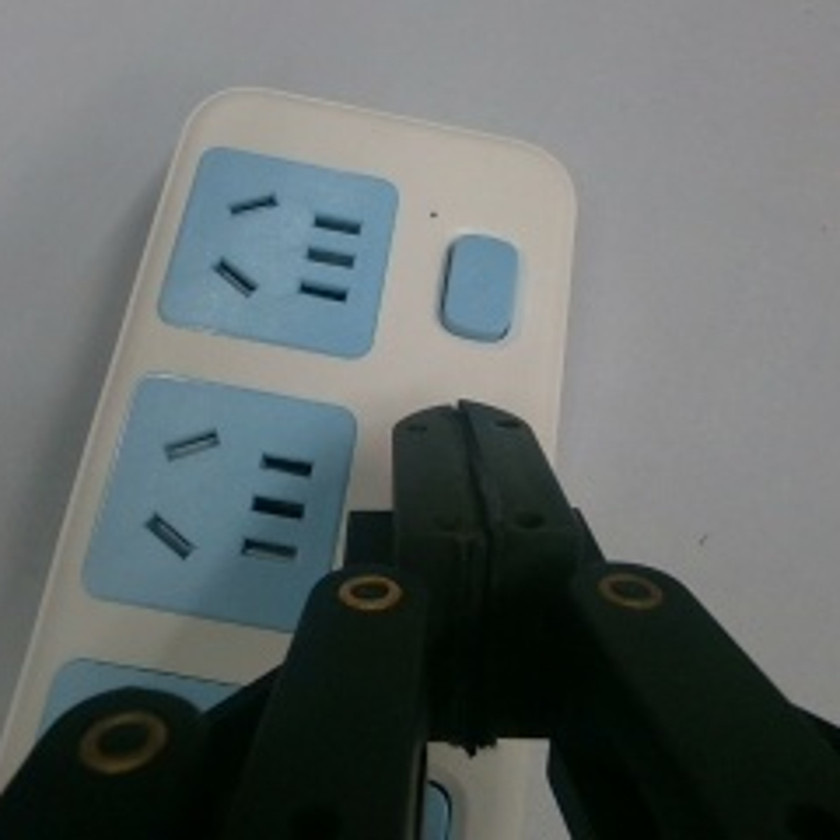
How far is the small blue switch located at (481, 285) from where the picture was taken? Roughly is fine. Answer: 5 in from the camera.
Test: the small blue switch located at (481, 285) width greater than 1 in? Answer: No.
